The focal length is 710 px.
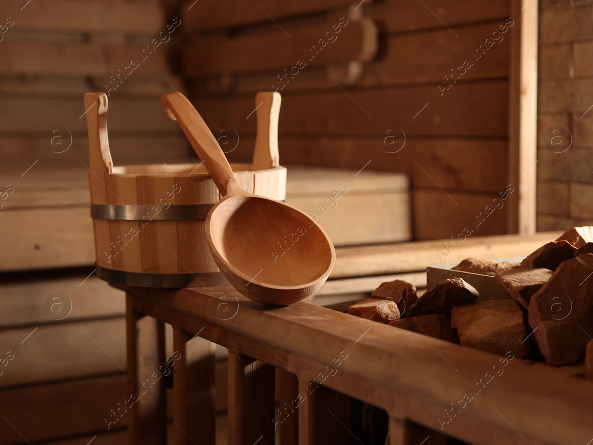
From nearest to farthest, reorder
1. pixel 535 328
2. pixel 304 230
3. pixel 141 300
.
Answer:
pixel 535 328
pixel 304 230
pixel 141 300

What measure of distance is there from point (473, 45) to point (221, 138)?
1.90 metres

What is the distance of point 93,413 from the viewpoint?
8.20 ft

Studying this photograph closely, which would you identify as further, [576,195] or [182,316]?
[576,195]

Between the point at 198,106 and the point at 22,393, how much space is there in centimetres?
240

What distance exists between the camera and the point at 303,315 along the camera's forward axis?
1106mm

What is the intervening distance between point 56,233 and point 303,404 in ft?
4.86

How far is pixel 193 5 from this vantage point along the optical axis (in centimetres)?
404

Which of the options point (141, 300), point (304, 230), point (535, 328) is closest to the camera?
point (535, 328)

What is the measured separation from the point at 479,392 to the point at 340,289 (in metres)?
0.89

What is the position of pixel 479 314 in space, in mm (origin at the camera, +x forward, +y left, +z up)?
(1089, -282, -142)

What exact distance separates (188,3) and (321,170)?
1.62m

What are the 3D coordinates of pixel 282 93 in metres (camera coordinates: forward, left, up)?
(3.44, 0.07, 0.63)

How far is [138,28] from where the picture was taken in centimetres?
402

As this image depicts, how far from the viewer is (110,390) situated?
2525 millimetres

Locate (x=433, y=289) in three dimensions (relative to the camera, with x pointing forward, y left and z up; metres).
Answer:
(1.17, -0.23, -0.11)

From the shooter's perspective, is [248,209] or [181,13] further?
[181,13]

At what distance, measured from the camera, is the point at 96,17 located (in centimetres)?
390

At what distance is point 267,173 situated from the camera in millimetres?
1327

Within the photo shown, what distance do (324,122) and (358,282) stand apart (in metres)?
1.62

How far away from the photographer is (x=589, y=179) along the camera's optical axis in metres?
2.05

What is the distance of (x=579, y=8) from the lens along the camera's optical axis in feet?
6.64

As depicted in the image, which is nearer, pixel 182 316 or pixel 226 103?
pixel 182 316
